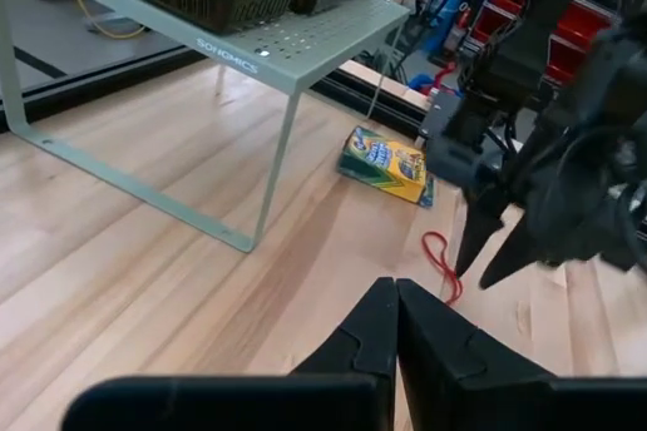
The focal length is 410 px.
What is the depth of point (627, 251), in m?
0.294
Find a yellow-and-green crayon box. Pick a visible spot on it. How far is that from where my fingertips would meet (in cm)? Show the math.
Where the fingertips would meet: at (397, 300), depth ≈ 11.0 cm
Yellow-and-green crayon box: at (388, 164), depth ≈ 46.2 cm
Ahead = object depth − fingertip depth = 46.2 − 11.0 = 35.2 cm
Right of the fingertips ≈ 2.2 cm
Down from the fingertips ≈ -9.2 cm
Straight-line distance = √(ahead² + right² + down²) = √(35.2² + 2.2² + (-9.2)²) = 36.4 cm
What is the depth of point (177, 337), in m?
0.258
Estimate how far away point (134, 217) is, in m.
0.315
